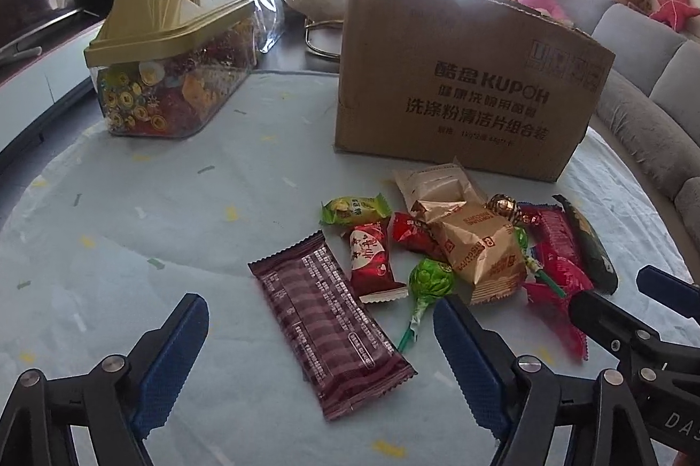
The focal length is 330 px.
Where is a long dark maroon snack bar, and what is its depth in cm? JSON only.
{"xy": [349, 360], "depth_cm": 14.1}
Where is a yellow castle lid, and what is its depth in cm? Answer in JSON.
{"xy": [168, 8], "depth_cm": 22.0}
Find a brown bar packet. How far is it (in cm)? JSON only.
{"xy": [477, 240], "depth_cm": 16.2}
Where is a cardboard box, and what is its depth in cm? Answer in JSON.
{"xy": [444, 73], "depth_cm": 21.3}
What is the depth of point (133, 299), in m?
0.165
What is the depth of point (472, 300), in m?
0.148
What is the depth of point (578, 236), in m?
0.192
